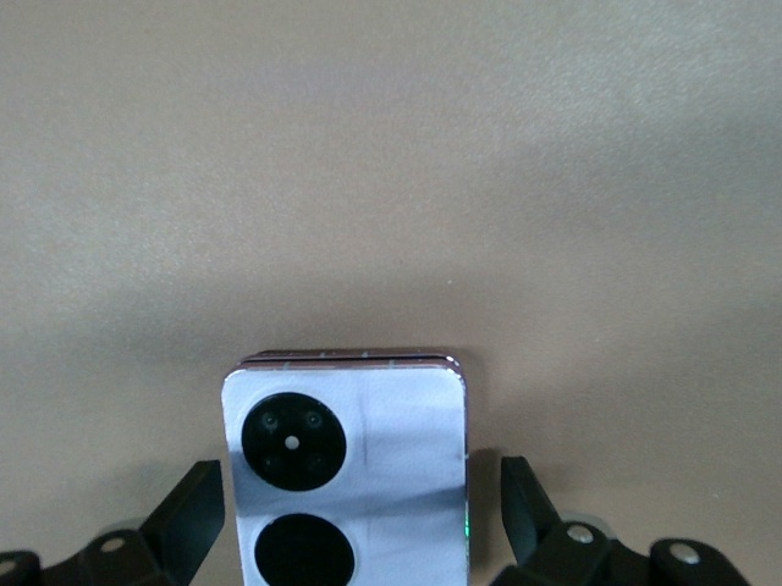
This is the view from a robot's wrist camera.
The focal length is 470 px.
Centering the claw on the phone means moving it 0.3 centimetres left and 2.1 centimetres up.
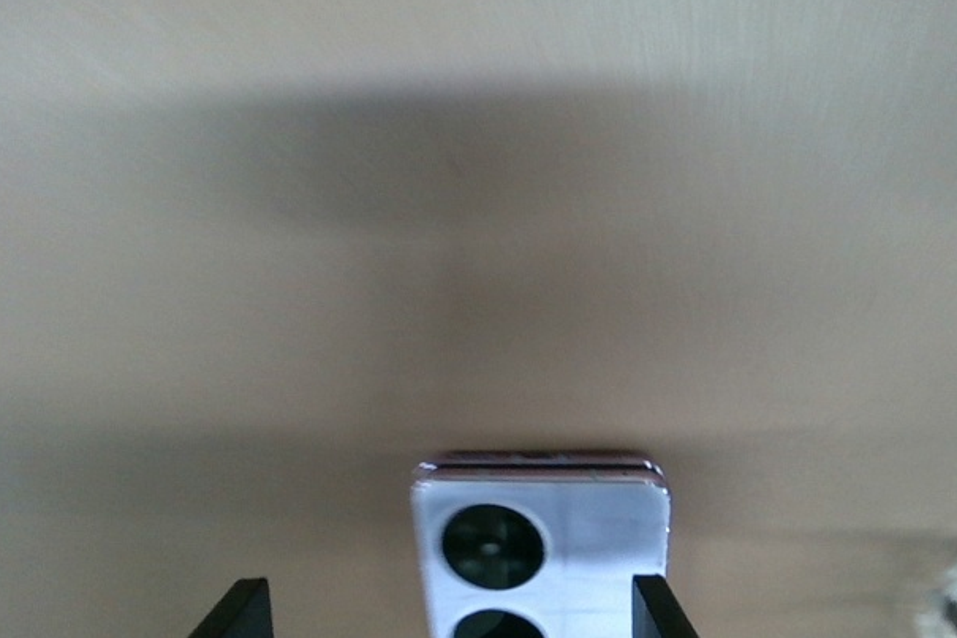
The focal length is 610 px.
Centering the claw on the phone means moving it 2.4 centimetres right and 0.5 centimetres up.
